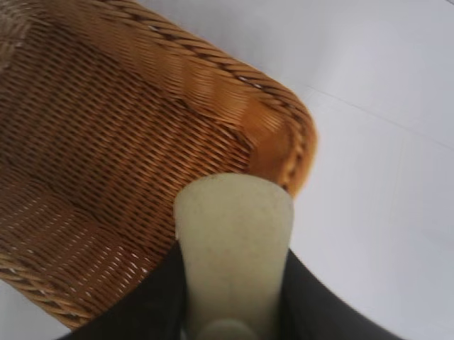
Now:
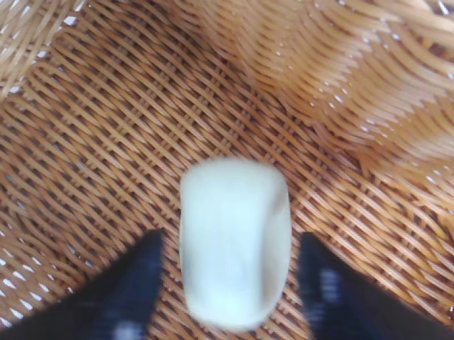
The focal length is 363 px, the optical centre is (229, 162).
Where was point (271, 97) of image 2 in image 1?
[135, 75]
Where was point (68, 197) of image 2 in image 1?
[29, 143]
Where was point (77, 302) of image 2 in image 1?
on the gripper
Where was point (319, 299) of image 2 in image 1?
on the gripper
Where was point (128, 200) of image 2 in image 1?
[63, 140]
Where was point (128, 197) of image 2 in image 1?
[62, 139]
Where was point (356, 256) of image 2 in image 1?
[189, 155]
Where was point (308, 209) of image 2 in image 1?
[162, 133]
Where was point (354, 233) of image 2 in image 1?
[187, 143]
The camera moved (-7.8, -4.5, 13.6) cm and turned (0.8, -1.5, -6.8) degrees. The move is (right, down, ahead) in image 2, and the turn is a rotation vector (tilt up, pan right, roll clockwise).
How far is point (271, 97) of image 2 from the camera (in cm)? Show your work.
In image 1: (135, 75)
Lens distortion: small
Without the rotation = (135, 75) rotated by (-0.8, 1.5, 6.8) degrees = (156, 71)
Shift in x = 156 - 271 = -115 px
Pixels from centre = 156 - 229 = -73 px
Depth = (focal length * move right - pixels from centre * move ahead) / shift = (363 * (-7.8) - (-73) * 13.6) / (-115) = (-2831.4 - (-992.8)) / (-115) = -1838.6 / (-115) = 16.0 cm
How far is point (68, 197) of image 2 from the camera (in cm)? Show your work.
In image 1: (29, 143)
Lens distortion: small
Without the rotation = (29, 143) rotated by (-0.8, 1.5, 6.8) degrees = (45, 126)
Shift in y = 126 - 197 = -71 px
Pixels from centre = 126 - 162 = -36 px
Depth = (focal length * move down - pixels from centre * move ahead) / shift = (363 * (-4.5) - (-36) * 13.6) / (-71) = (-1633.5 - (-489.6)) / (-71) = -1143.9 / (-71) = 16.1 cm
